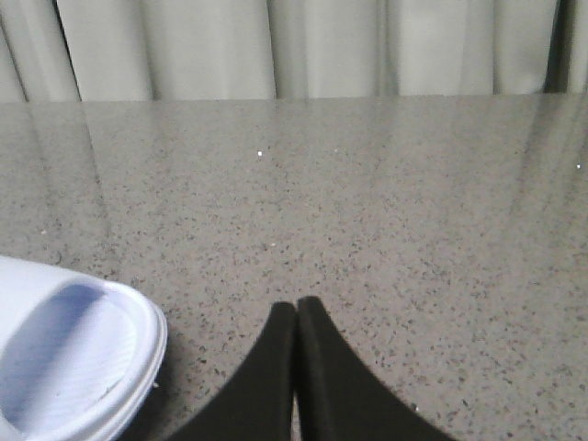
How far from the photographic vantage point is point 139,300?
19.9 centimetres

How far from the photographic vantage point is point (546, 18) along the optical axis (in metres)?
0.562

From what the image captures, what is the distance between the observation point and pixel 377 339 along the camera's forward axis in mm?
211

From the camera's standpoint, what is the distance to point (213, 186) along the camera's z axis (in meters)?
0.365

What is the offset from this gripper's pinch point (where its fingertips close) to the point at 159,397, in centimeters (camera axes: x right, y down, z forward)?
(-5.8, 4.5, 7.0)

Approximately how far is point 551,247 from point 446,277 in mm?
77

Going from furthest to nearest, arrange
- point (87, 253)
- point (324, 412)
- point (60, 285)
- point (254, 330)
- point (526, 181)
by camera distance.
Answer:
1. point (526, 181)
2. point (87, 253)
3. point (254, 330)
4. point (60, 285)
5. point (324, 412)

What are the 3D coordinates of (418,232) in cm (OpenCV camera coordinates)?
(7.9, 1.4, 29.4)

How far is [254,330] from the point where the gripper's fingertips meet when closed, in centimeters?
10.6

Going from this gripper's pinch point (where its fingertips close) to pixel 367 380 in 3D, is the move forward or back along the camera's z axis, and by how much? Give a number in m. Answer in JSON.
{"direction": "back", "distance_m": 0.041}

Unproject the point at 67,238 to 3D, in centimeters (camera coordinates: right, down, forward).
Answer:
(-15.2, 1.8, 29.9)

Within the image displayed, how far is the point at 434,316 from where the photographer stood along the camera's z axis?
224 mm

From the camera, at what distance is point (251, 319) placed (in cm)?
22.5

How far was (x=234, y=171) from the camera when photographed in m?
0.391

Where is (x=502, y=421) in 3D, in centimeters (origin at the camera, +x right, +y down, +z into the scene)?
(7.8, 8.0, 17.2)

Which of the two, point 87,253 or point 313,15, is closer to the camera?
point 87,253

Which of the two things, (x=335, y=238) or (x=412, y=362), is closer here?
(x=412, y=362)

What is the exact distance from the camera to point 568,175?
36.9 cm

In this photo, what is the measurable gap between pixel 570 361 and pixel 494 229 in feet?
0.370

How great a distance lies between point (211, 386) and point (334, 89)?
1.577 ft

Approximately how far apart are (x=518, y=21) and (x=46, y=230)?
22.36 inches

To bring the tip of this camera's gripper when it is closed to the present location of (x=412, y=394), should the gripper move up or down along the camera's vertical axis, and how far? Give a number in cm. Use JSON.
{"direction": "down", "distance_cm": 4.3}

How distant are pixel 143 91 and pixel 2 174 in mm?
249

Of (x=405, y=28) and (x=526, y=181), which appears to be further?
(x=405, y=28)

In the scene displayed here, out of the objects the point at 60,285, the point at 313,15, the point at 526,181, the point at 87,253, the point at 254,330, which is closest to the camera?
the point at 60,285

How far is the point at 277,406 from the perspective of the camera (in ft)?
0.227

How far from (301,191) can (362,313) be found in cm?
14.6
